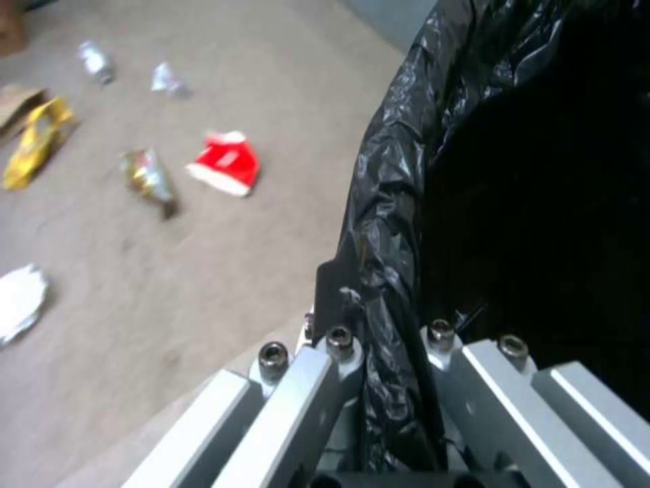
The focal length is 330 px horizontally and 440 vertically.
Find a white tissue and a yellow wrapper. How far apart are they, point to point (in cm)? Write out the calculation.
White tissue: pixel (19, 302), depth ≈ 58.1 cm
Yellow wrapper: pixel (34, 139), depth ≈ 74.5 cm
Offset across the image ≈ 28.1 cm
Depth offset = 74.5 - 58.1 = 16.4 cm
Distance = sqrt(offset across the image^2 + depth offset^2) = sqrt(28.1^2 + 16.4^2) = 32.5 cm
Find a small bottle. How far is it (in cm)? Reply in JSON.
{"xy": [95, 60], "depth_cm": 91.6}
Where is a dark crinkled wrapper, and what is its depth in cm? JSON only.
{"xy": [145, 177], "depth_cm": 69.7}
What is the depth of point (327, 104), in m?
0.767
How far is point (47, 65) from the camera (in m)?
1.022
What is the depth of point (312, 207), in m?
0.621
